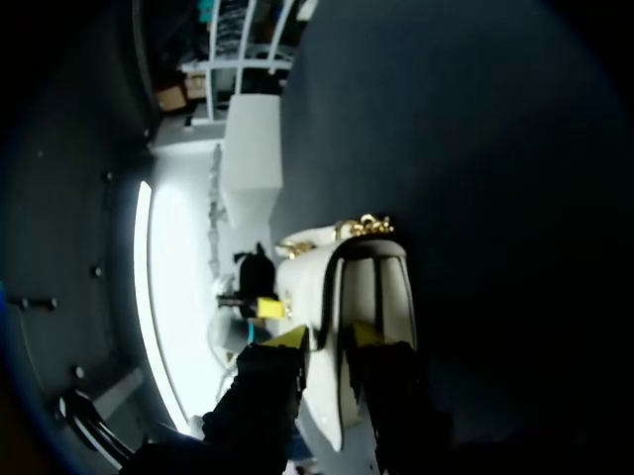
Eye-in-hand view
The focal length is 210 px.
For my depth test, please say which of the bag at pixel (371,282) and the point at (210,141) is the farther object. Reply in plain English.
From the camera's viewpoint, the farther of the bag at pixel (371,282) and the point at (210,141) is the point at (210,141).
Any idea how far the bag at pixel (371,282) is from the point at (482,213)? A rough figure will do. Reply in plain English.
From the bag at pixel (371,282) to the point at (482,213) it is 6cm.
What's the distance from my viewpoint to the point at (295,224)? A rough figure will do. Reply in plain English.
The camera's distance to the point at (295,224) comes out to 36cm.
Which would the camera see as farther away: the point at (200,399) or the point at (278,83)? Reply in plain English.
Between the point at (278,83) and the point at (200,399), the one that lies farther from the camera is the point at (200,399).
